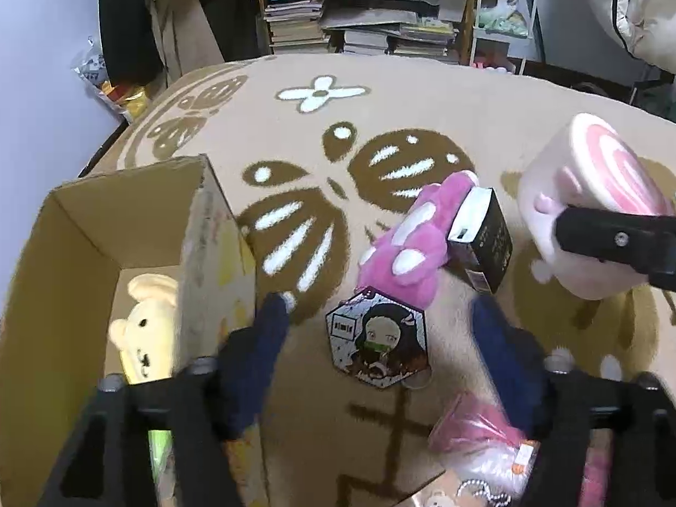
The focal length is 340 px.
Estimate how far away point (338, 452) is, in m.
0.169
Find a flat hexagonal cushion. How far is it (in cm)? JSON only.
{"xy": [378, 338], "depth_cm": 19.5}
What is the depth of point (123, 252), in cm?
21.5
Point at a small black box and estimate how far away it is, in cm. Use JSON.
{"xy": [483, 243], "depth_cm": 20.1}
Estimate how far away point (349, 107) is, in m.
0.376
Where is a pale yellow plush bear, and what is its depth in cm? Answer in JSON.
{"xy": [142, 335], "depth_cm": 15.5}
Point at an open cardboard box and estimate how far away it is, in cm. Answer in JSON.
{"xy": [113, 237], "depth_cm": 20.0}
